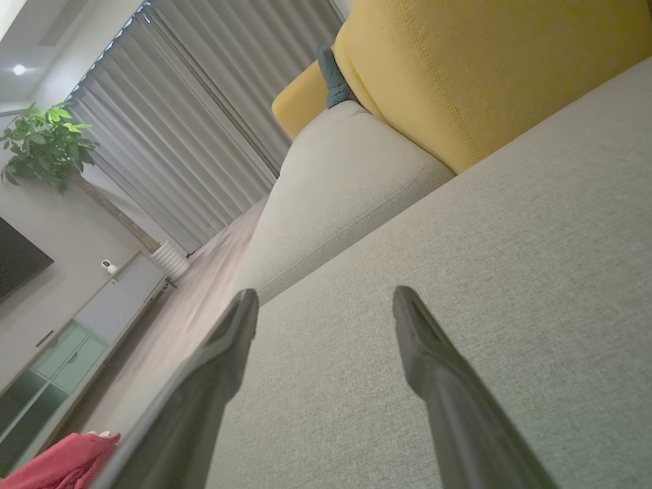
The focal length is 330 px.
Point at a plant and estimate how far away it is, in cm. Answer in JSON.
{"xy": [45, 143], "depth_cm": 278.1}
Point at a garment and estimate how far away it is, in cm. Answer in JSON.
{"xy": [66, 462], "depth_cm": 43.4}
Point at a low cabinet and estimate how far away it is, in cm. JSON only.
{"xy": [56, 353], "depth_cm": 206.6}
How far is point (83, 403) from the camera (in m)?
2.46
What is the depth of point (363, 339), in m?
0.29
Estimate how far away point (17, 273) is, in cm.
238.8
